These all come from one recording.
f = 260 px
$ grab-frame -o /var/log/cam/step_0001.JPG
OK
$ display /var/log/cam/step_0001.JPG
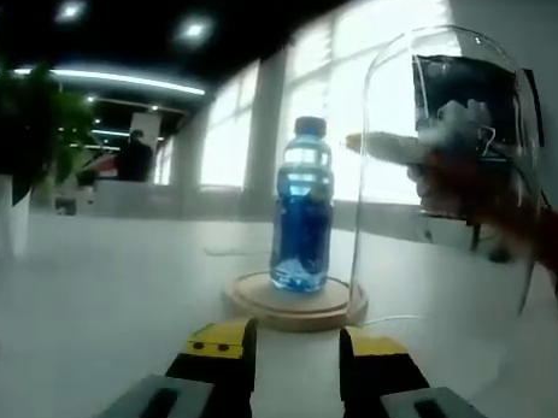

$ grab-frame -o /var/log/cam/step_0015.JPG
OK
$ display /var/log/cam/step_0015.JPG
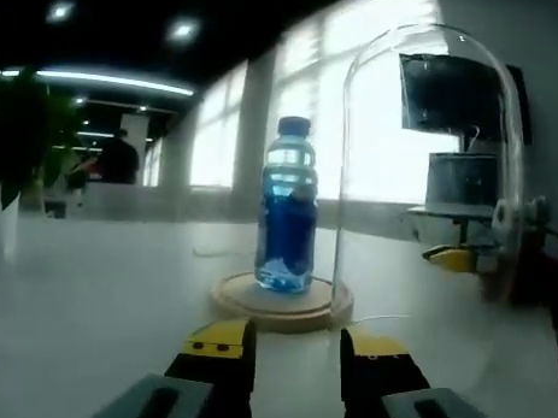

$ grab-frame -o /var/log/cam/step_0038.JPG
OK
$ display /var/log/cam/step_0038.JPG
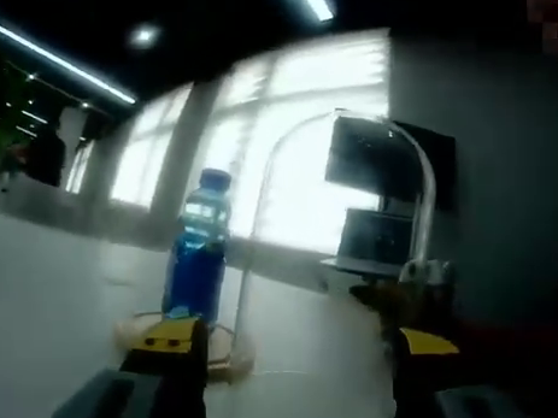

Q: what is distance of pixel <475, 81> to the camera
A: 1.041m, roughly.
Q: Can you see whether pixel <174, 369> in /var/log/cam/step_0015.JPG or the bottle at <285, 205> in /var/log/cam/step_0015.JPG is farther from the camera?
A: The bottle at <285, 205> in /var/log/cam/step_0015.JPG is further away.
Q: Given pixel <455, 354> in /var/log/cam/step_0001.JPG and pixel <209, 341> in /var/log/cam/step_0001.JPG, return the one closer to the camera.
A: Should be pixel <209, 341> in /var/log/cam/step_0001.JPG.
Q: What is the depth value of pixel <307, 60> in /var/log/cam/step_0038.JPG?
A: Approximately 1.916m.
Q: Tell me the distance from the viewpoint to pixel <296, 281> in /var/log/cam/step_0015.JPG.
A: It's about 0.300m away.
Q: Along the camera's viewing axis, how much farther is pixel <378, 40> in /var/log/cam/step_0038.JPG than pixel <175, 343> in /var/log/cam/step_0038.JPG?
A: It's 1.476m farther away.
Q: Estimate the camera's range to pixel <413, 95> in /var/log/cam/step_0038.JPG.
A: It's roughly 1.293m from the lens.
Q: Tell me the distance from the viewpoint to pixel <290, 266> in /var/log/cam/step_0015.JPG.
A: Approximately 0.294m.
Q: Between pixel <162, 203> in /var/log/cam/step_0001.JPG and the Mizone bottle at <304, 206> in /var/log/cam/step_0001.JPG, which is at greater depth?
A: I think pixel <162, 203> in /var/log/cam/step_0001.JPG.
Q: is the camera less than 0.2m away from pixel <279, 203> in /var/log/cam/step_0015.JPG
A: No
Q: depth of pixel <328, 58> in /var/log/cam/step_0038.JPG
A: The depth is 1.793m.
